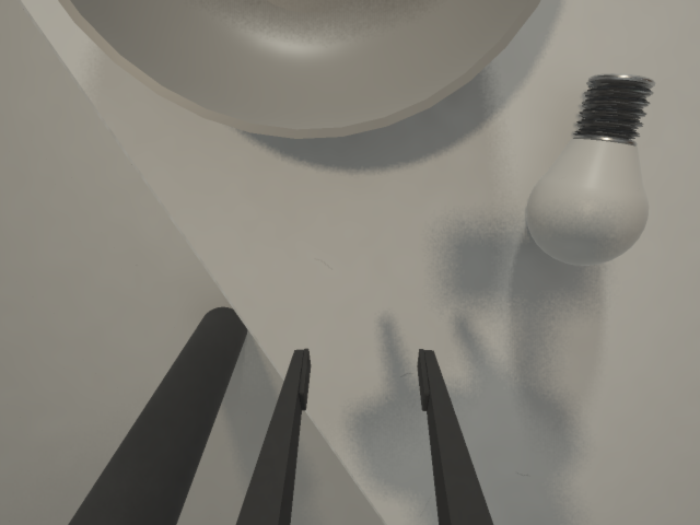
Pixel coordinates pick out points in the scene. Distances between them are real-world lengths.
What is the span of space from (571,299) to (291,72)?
180 millimetres

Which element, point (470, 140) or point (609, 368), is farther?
point (609, 368)

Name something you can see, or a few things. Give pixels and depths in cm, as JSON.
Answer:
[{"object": "bulb", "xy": [595, 178], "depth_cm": 18.1}]

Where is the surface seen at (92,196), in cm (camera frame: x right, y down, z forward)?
(-45.3, -11.6, 79.4)

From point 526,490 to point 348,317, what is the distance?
156 millimetres

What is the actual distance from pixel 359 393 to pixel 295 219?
0.10m

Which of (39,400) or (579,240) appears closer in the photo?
(579,240)

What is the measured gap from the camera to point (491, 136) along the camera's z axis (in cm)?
21.4

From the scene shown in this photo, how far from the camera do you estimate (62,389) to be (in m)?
0.89

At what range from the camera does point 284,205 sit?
216 mm

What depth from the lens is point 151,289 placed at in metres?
0.84

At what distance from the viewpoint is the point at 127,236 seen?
81.7 cm

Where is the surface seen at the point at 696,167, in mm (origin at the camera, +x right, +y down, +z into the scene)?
(173, -47, 225)

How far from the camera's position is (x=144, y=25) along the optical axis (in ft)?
0.53

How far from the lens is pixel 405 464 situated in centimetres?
25.9

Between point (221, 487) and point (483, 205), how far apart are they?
96.6 cm

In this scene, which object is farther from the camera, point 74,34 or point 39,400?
point 39,400

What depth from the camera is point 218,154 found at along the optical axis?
208 mm
